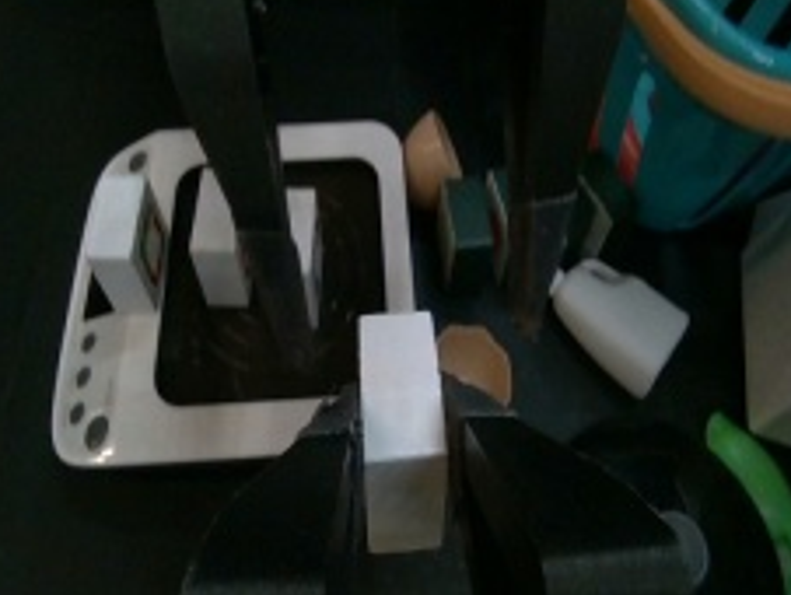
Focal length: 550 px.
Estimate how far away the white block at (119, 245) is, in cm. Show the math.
Physical size: about 4.1 cm
Endpoints: (85, 245), (166, 245)
Size in pixels = 166 - 85 = 81 px
Depth = focal length * physical size / size in pixels = 550 * 4.1 / 81 = 27.8 cm
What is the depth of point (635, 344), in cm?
28.3
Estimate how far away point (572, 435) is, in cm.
28.6
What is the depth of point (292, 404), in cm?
26.5
